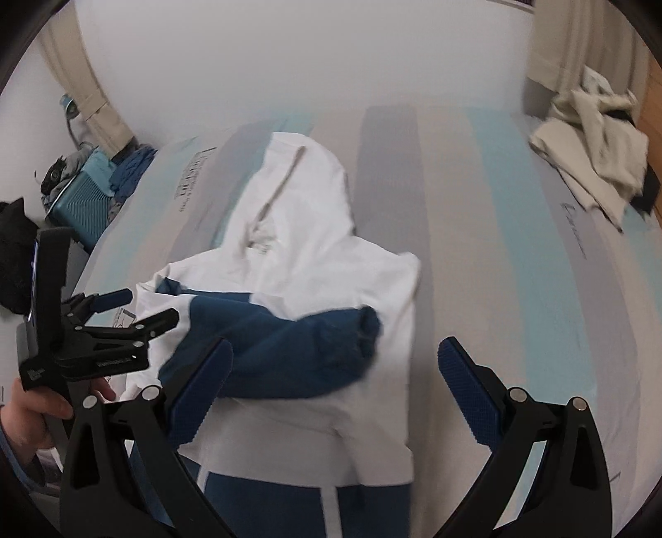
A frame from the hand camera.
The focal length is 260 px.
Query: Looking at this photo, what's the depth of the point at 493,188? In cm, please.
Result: I'd estimate 43.3 centimeters.
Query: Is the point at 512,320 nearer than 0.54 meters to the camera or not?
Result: yes
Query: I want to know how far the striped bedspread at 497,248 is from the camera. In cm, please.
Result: Somewhere near 37.3 centimeters.
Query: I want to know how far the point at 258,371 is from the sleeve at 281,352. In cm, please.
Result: I get 3.7 centimeters.
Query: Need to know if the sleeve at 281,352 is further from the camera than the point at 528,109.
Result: no
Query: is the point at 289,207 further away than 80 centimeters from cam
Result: no
